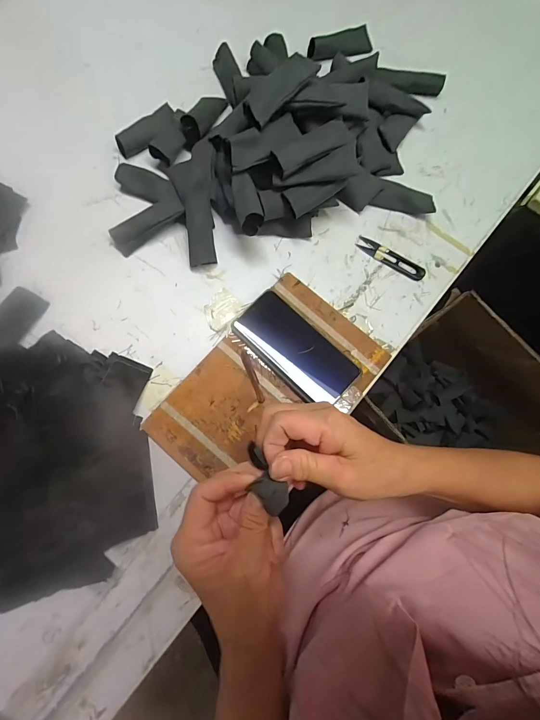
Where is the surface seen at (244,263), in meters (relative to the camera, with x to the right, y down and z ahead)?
(-0.035, -0.133, 0.462)

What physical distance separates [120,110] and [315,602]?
0.698 m

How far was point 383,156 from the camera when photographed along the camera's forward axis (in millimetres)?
476

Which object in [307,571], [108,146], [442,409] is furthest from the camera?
[442,409]

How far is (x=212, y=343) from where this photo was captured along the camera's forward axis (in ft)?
1.419

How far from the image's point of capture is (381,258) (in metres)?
0.464

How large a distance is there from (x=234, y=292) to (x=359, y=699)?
1.326 ft

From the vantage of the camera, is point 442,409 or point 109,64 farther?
point 442,409

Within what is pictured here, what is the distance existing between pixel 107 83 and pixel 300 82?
337mm

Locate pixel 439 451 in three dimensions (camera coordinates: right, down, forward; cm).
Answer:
(13.3, 7.2, 26.3)

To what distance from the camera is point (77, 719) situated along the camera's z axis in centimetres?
34.3

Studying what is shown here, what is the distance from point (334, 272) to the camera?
46.2 centimetres

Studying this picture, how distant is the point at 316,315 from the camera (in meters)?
0.434

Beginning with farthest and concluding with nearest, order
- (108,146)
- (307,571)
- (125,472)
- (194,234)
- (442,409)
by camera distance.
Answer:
(442,409) > (108,146) > (194,234) > (125,472) > (307,571)

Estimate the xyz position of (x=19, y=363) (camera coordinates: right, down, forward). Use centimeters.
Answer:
(-28.7, 0.4, 38.2)

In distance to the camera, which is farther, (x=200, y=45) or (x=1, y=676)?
(x=200, y=45)

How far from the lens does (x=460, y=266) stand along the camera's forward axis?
1.507ft

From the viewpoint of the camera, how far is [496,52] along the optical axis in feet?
1.798

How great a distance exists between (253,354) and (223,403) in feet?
0.232

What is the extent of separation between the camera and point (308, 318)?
429mm

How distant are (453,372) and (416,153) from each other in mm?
585

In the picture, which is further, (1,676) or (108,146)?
(108,146)

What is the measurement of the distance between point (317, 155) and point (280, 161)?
0.047 m
